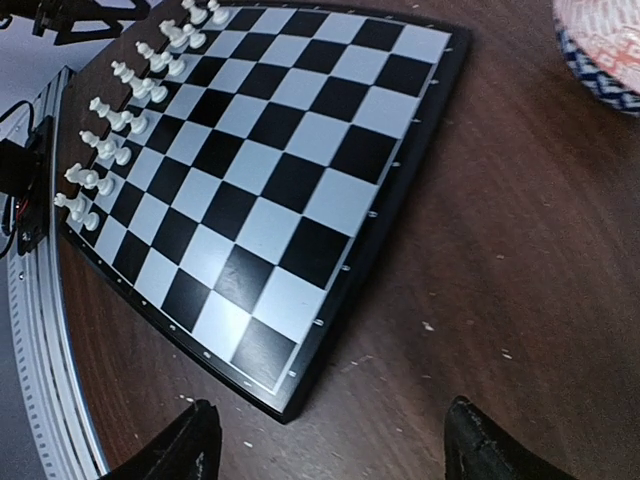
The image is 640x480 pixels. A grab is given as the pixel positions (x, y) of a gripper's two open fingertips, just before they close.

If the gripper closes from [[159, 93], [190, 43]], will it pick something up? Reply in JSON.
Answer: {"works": false, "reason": "blocked"}

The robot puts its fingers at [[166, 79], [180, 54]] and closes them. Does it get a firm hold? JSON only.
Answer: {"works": true}

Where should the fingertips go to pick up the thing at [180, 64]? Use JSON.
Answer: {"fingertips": [[166, 82], [184, 52]]}

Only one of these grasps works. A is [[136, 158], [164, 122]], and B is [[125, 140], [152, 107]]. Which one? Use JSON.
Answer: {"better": "B", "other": "misses"}

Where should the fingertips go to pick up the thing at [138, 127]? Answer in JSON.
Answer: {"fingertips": [[122, 141], [154, 105]]}

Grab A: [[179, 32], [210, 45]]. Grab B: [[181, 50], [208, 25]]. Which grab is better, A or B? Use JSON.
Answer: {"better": "B", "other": "blocked"}

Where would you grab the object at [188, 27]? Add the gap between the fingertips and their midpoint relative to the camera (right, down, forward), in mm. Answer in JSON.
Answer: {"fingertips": [[184, 49], [207, 26]], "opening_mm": 32, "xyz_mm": [-118, -183, 259]}

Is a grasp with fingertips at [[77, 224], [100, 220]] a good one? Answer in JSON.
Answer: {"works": true}

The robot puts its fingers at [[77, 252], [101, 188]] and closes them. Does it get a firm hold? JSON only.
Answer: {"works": false, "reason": "blocked"}

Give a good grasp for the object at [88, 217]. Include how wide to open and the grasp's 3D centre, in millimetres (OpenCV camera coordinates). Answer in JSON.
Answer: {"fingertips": [[77, 230], [102, 211]], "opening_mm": 39, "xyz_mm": [-199, -14, 239]}

